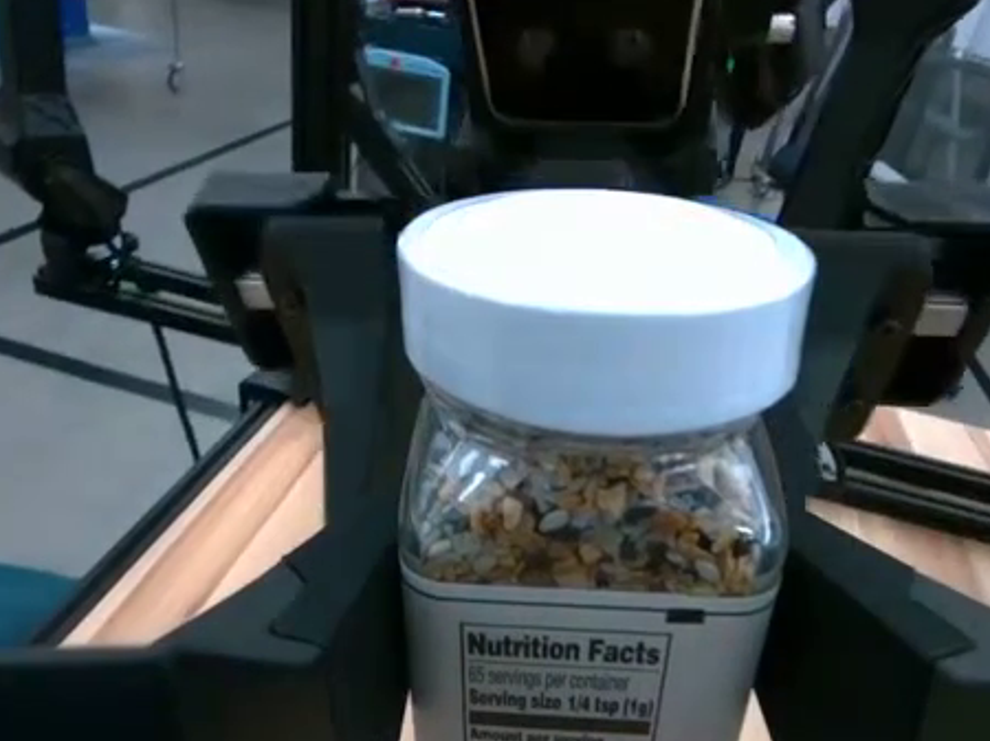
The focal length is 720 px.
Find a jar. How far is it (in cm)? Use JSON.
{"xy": [606, 304], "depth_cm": 6.3}
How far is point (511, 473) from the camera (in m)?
0.074
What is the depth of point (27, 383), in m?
1.901
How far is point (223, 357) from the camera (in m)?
2.102
